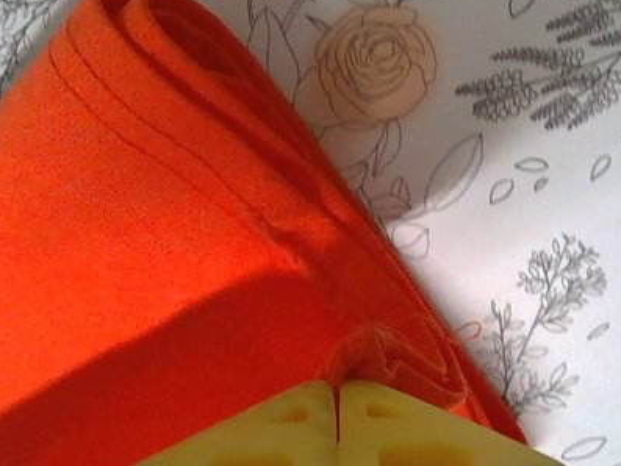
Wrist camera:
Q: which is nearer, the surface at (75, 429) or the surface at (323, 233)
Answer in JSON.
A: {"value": "surface at (323, 233)"}
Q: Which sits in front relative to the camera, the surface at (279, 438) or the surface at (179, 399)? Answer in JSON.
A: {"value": "surface at (279, 438)"}
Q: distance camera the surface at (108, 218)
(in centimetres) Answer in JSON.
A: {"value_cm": 14.1}
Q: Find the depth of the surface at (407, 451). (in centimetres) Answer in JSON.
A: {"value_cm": 7.3}
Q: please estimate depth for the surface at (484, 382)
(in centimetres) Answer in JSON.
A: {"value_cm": 14.7}
